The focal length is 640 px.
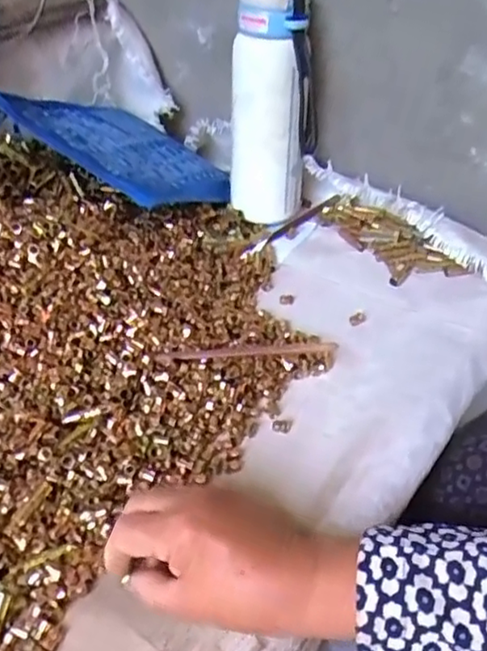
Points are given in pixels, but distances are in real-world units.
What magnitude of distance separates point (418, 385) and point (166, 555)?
0.767 ft

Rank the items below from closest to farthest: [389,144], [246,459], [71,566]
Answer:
[71,566]
[246,459]
[389,144]

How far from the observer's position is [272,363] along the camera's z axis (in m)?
0.508

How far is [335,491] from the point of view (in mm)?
426

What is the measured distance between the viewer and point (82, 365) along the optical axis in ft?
1.582

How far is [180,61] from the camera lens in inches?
26.59

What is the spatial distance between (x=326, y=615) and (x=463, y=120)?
0.446 metres

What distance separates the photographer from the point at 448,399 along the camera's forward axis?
0.466 meters

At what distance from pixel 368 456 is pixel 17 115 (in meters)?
0.453

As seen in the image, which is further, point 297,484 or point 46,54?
point 46,54

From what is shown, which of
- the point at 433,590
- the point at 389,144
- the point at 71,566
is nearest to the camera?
the point at 433,590

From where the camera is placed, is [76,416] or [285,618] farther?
[76,416]

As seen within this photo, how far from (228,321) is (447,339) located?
17.8 centimetres

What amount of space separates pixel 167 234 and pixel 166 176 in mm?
71

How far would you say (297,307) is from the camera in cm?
57.5

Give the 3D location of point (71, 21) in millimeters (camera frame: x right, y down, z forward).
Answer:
(-173, -305, 639)

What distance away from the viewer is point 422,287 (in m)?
0.577

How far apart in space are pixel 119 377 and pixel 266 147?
0.291 metres

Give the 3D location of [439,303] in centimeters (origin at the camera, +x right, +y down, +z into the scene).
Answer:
(17.1, -1.9, 55.5)

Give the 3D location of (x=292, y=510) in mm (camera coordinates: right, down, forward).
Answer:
(32, 119, 412)

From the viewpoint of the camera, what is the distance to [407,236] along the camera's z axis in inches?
24.50

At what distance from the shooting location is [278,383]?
507 mm

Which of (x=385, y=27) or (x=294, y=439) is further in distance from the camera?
(x=385, y=27)
